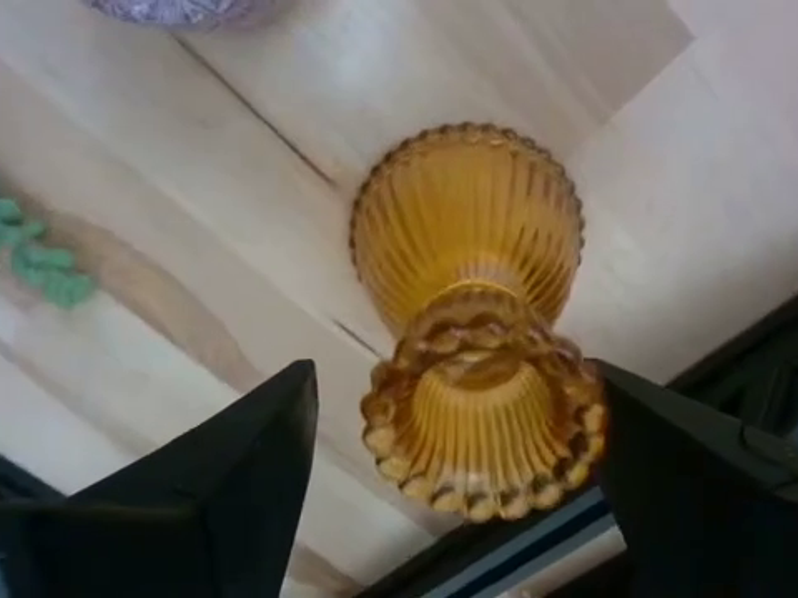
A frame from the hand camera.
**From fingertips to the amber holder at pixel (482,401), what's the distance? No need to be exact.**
16 mm

